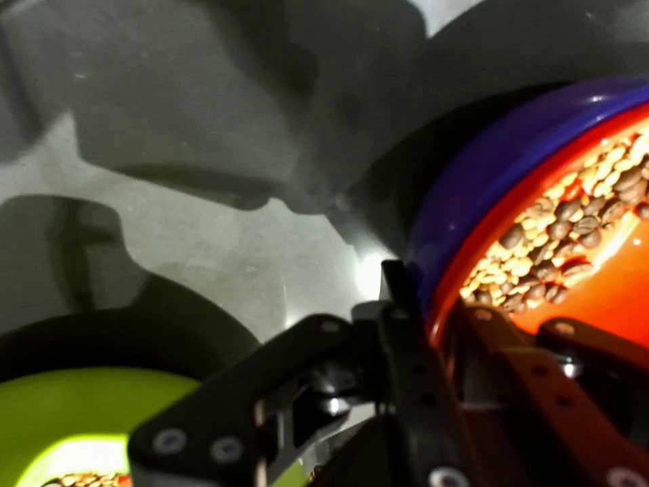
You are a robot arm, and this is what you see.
Question: Need to know if the wide round lime-green bowl at <61, 406> is further from the camera than the beans at <568, 224>. (yes/no)
Answer: No.

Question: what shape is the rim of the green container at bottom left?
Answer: It looks round, with a curved edge.

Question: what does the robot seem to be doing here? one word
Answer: Pouring

Question: Calculate the distance from the beans at <568, 224> to the spot at pixel <559, 38>.
Answer: 2.6 inches.

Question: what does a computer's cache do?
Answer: It keeps frequently used data close at hand so it can be accessed faster.

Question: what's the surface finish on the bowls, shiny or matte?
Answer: smooth and shiny

Question: How far back from the lens is the spot at pixel <39, 131>?
Answer: 5.8 inches.

Question: From the camera's point of view, is the spot at pixel <559, 38> more than 10 inches away? (yes/no)
Answer: No.

